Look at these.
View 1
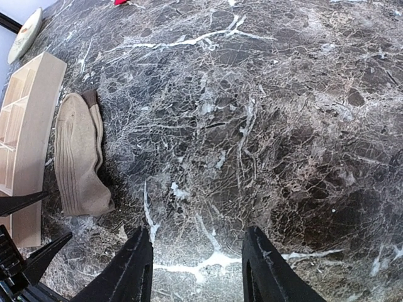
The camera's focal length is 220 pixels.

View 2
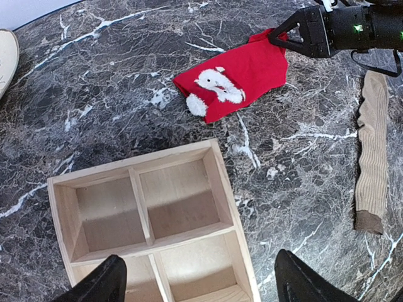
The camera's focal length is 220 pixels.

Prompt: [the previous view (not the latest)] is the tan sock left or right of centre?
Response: left

